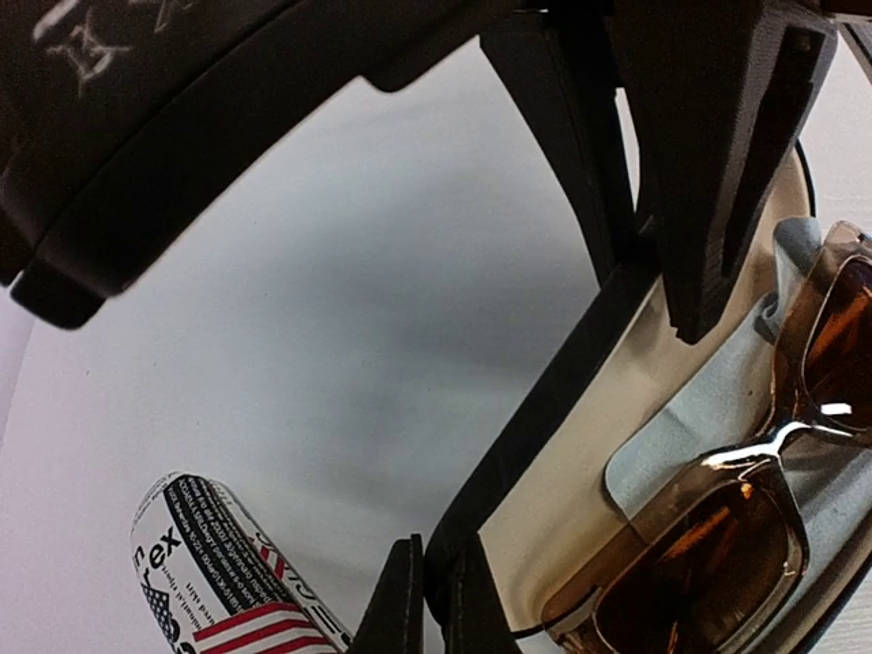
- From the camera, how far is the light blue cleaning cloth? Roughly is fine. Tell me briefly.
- Close to 10 cm.
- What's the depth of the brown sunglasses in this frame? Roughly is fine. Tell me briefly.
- Somewhere near 8 cm.
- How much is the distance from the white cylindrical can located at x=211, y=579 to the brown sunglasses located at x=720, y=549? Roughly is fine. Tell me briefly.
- They're about 17 cm apart.
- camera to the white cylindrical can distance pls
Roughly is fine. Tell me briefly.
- Approximately 14 cm.
